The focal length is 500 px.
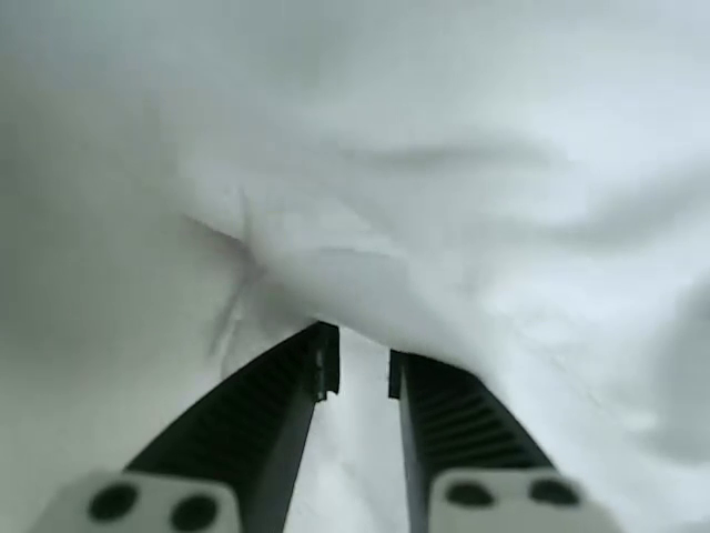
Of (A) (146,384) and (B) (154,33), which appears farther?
(A) (146,384)

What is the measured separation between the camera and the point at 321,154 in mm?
116

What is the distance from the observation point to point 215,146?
0.116m

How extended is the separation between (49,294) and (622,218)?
143 mm

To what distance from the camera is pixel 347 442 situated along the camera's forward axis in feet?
0.472

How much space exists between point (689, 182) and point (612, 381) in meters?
0.055

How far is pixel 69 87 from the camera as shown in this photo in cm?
10.9

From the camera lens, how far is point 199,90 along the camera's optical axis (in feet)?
0.362

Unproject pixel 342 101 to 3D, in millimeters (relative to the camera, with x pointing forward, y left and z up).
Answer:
(110, 5, 36)

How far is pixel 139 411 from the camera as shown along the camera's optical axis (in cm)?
14.2

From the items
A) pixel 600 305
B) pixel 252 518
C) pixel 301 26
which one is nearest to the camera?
pixel 252 518

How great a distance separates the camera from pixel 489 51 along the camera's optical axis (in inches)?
4.17

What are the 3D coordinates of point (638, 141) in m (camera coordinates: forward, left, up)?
(0.112, -0.061, 0.028)

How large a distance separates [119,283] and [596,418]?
13.4 cm

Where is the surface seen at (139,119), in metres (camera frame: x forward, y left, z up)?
(0.112, 0.050, 0.033)

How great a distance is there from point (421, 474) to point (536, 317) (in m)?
0.063

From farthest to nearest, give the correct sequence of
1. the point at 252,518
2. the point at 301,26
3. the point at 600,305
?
1. the point at 600,305
2. the point at 301,26
3. the point at 252,518

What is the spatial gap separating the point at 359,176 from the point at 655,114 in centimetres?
6.6

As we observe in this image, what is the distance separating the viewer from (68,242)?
12.3 cm

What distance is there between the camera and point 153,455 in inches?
3.35

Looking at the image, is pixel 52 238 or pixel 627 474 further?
pixel 627 474

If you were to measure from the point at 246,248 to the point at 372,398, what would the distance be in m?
0.053

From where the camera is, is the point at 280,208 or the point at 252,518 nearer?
the point at 252,518
